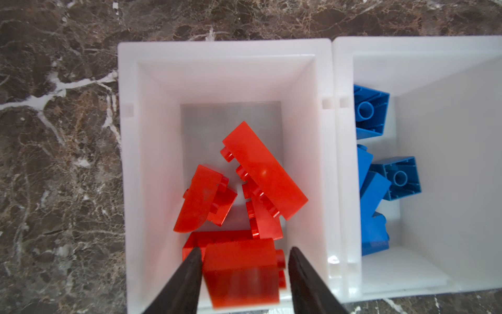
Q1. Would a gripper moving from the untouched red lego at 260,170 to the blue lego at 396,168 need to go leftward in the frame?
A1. no

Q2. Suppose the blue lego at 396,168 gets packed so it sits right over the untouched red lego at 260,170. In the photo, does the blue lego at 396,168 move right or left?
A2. left

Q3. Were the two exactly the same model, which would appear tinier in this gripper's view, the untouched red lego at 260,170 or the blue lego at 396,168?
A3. the blue lego

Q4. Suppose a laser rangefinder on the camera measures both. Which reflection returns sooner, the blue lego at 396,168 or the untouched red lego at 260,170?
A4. the untouched red lego

